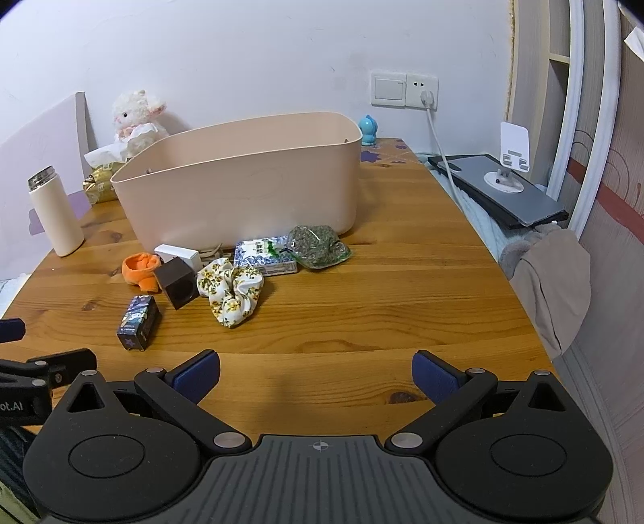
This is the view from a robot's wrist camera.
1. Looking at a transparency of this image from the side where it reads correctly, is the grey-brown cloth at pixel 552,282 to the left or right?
right
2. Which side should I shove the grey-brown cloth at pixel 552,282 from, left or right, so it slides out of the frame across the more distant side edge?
right
